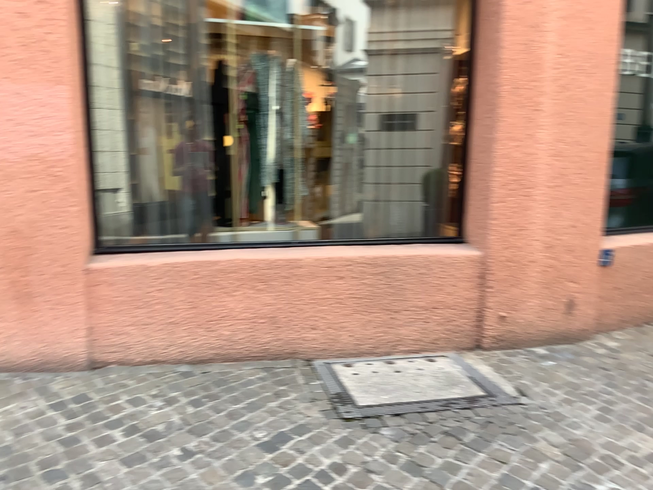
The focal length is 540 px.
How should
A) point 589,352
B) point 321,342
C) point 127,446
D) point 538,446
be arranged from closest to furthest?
1. point 127,446
2. point 538,446
3. point 321,342
4. point 589,352

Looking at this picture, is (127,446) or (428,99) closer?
(127,446)

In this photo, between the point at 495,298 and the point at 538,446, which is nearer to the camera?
the point at 538,446

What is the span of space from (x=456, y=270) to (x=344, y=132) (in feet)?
3.79

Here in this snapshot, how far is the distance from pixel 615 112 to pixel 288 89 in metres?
2.14

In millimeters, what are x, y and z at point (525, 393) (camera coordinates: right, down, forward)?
(1105, 799, 2928)

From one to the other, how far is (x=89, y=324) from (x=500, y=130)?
2637 mm

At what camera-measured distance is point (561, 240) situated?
3.53m

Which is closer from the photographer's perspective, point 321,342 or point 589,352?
point 321,342

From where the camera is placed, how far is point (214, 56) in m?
3.46

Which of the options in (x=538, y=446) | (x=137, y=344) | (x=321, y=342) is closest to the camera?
(x=538, y=446)

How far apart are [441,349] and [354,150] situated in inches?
56.0

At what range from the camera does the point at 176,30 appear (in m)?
3.26

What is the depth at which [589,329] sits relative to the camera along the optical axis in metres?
3.81

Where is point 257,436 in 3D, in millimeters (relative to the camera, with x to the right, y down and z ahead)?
(-279, 840, 2381)

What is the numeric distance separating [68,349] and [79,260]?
496mm

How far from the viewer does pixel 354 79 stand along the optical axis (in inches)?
140

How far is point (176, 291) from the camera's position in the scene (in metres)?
3.06

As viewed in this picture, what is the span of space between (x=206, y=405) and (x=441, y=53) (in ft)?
8.87

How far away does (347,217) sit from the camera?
3689 mm

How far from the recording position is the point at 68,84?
8.94 feet

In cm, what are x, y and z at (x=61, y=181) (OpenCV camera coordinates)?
(-133, -33, 277)

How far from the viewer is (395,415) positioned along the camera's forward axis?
103 inches
